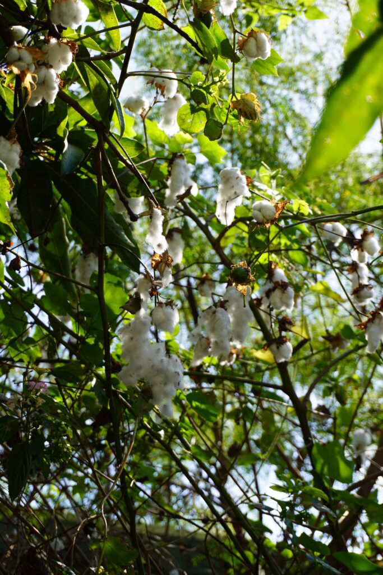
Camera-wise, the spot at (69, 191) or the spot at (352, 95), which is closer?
The spot at (352, 95), I think.

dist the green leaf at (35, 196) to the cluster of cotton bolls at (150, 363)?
My estimate is 1.0 feet.

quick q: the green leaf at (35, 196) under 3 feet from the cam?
no

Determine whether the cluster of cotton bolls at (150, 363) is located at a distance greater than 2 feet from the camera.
yes

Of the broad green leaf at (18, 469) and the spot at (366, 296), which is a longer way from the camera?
The farther one is the spot at (366, 296).

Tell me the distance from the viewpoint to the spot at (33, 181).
The depth is 4.3 feet.

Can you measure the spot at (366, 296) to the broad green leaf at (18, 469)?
Around 1.9 feet.

